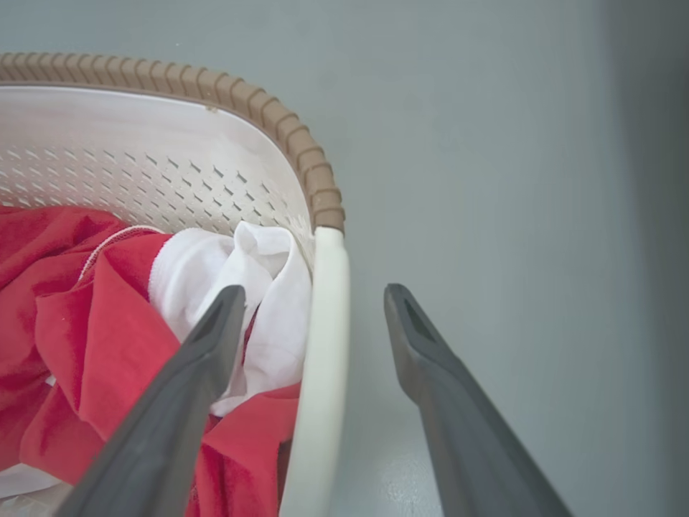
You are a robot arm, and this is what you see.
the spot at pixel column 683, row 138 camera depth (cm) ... 24.8
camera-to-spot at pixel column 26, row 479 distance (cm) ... 17.8
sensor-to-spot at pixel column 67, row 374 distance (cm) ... 16.2
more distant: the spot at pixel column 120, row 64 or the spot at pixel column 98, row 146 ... spot at pixel column 98, row 146
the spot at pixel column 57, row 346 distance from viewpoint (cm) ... 16.3
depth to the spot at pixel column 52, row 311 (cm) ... 16.6
